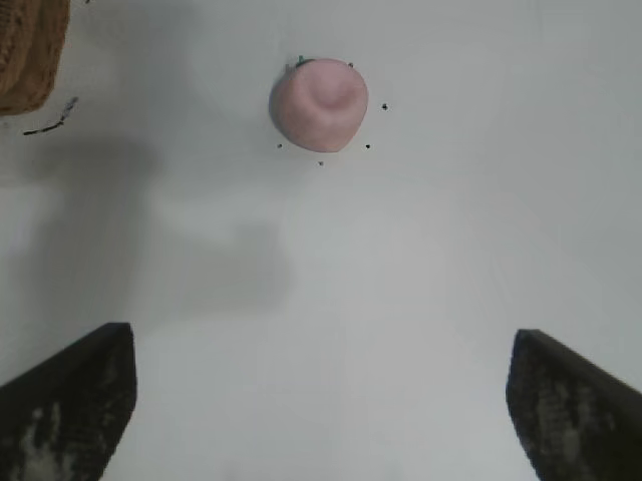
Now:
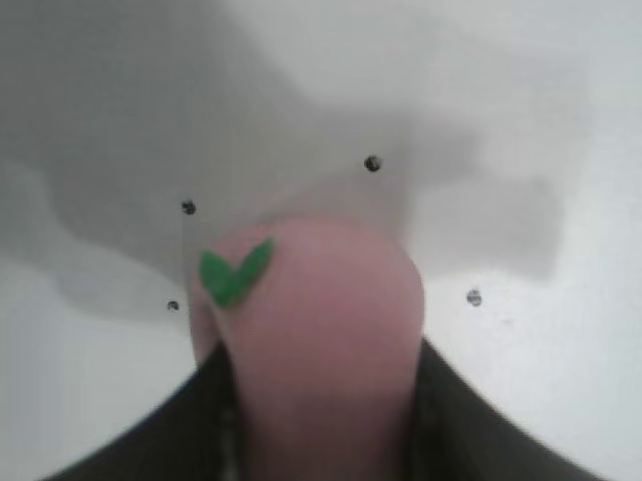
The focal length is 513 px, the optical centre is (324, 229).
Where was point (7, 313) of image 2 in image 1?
[163, 126]
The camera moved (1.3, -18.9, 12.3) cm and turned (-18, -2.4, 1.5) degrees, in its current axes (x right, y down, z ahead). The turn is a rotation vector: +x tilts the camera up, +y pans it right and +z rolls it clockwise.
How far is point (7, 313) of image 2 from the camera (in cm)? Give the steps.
Same point in image 1: (163, 126)
Lens distortion: small
With the camera's turn undone = (163, 126) rotated by (18, 2.4, -1.5) degrees = (163, -52)
Disparity in y = -52 - 313 = -365 px
Pixels from centre = -52 - 229 = -281 px
Depth = (focal length · move down - pixels from centre · move ahead) / disparity = (513 · (-18.9) - (-281) · 12.3) / (-365) = (-9695.7 - (-3456.3)) / (-365) = -6239.4 / (-365) = 17.1 cm
